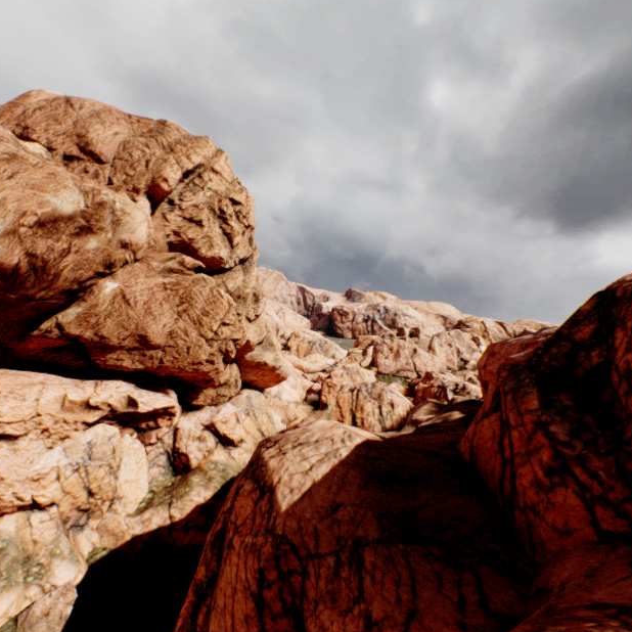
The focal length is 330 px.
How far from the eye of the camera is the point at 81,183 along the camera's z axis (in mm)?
20337

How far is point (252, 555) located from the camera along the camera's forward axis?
415 inches

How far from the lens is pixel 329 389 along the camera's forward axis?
4491cm

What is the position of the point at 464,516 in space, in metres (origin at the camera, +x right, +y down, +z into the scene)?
(4.57, 6.17, 10.00)

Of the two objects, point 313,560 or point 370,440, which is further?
point 370,440

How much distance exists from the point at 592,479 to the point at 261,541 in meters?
9.38

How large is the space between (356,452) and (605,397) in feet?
25.8

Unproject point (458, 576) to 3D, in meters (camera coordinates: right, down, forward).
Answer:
(3.32, 6.07, 7.60)

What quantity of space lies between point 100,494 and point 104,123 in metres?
29.4

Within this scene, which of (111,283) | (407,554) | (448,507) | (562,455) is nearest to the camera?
(562,455)

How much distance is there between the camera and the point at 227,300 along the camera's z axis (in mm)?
29333

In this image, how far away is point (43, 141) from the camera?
2571 centimetres

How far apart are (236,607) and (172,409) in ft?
69.2

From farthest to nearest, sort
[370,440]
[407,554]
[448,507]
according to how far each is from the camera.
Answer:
[370,440]
[448,507]
[407,554]

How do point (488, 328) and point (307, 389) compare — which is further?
point (488, 328)

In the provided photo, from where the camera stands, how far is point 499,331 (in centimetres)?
6784

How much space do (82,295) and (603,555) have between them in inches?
1107

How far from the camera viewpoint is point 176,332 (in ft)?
85.2

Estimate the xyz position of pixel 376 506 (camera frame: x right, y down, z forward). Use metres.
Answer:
(1.89, 5.92, 10.14)

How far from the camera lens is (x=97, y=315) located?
22.8 meters

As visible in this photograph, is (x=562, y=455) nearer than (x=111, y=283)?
Yes

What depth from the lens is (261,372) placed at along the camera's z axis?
120 ft

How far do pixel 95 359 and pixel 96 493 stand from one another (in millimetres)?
9312
